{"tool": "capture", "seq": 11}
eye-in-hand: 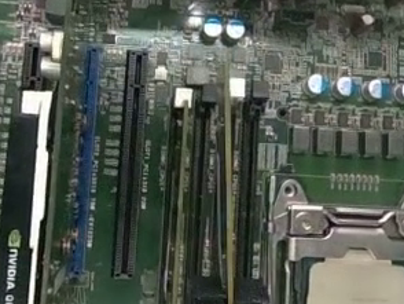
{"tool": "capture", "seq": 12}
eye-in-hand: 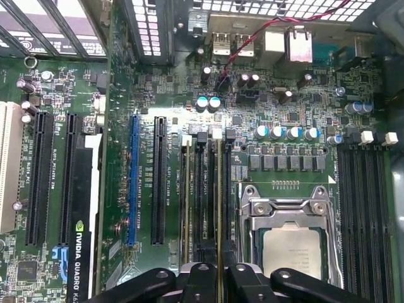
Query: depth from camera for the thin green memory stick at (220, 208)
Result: around 16.8 cm
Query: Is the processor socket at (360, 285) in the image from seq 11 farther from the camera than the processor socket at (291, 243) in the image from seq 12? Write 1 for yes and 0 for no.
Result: 1
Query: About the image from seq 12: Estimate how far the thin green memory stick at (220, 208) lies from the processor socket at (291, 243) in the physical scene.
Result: around 6.1 cm
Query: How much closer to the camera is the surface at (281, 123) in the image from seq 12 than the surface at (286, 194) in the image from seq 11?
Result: 3.5 cm
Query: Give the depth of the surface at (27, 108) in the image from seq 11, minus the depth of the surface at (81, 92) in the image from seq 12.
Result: -2.8 cm
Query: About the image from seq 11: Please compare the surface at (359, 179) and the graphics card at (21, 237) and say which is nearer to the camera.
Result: the graphics card at (21, 237)
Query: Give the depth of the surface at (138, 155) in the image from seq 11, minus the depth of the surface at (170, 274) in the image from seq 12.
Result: 12.0 cm
